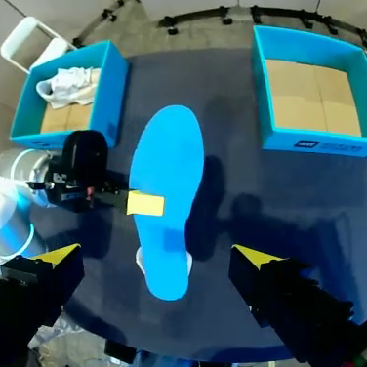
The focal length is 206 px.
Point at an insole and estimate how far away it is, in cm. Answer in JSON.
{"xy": [169, 186], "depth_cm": 23.3}
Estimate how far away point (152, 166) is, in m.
0.24
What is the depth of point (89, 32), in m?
1.82
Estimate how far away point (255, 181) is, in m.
0.47
